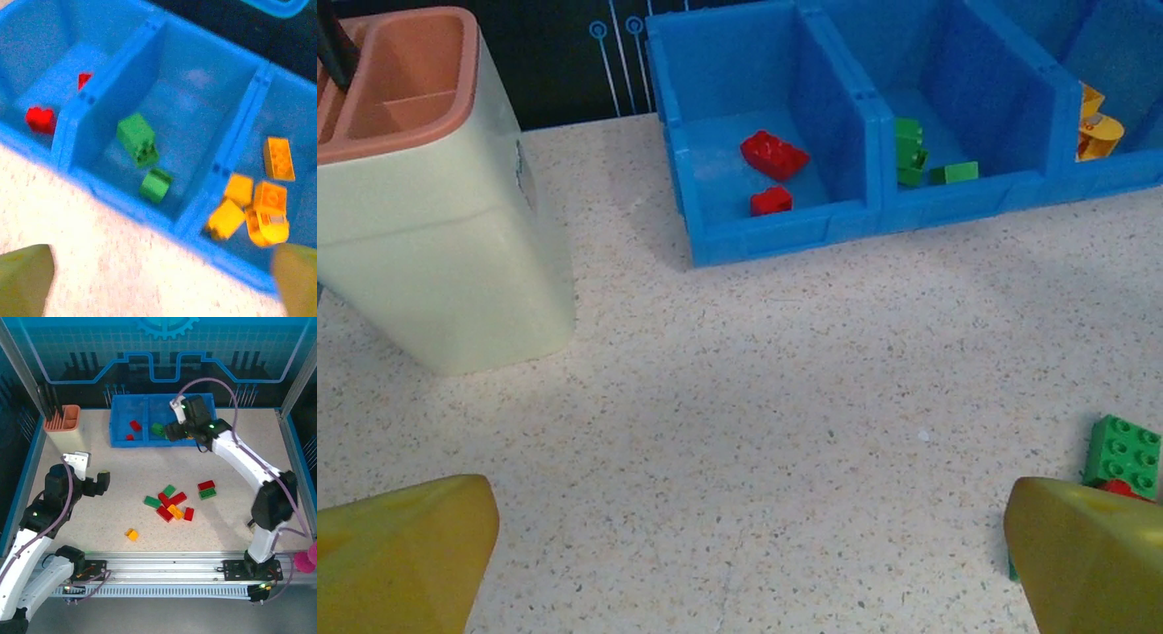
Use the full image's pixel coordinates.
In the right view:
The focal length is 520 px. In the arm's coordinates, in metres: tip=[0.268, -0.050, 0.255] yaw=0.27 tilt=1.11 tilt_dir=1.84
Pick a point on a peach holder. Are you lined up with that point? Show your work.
Peach holder: at (438, 225)
Where the gripper would land if lowered vertically: (750, 632)
Error right in the picture ≈ -0.166 m
Error up in the picture ≈ 0.169 m
Picture right, in the arm's axes = (cos(yaw), sin(yaw)) = (cos(0.27), sin(0.27)) = (0.964, 0.267)
Picture up, in the arm's axes = (-sin(yaw), cos(yaw)) = (-0.267, 0.964)
Move = error right × picture right + error up × picture up = -0.166 × (0.964, 0.267) + 0.169 × (-0.267, 0.964) = (-0.205, 0.119) m
Goal = tip + move = (0.268, -0.050) + (-0.205, 0.119) = (0.063, 0.069) m
Distance to move = √((-0.205)² + 0.119²) = 0.237 m
Lined up (within 0.02 m)? 0.237 ≥ 0.02, so no
